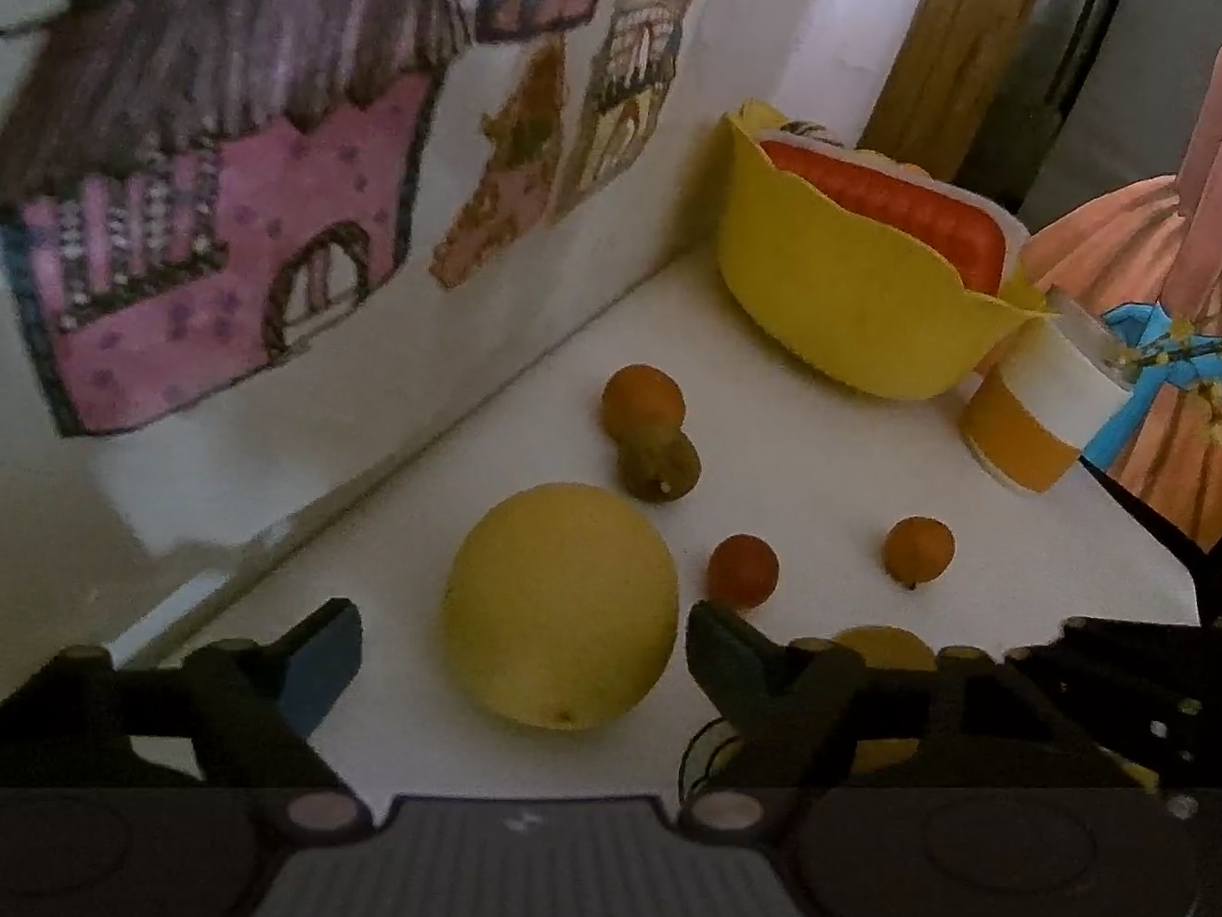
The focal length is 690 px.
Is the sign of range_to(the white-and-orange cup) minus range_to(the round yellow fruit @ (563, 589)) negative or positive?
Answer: Positive
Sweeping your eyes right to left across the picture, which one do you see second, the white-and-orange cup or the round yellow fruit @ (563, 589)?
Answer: The round yellow fruit
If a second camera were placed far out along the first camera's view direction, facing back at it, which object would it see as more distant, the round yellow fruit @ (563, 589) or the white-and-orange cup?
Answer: The round yellow fruit
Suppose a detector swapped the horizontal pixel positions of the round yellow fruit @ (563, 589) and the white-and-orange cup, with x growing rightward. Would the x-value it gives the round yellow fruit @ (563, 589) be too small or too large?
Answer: Too large
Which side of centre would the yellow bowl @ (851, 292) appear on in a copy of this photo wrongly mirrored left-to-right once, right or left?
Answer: Left
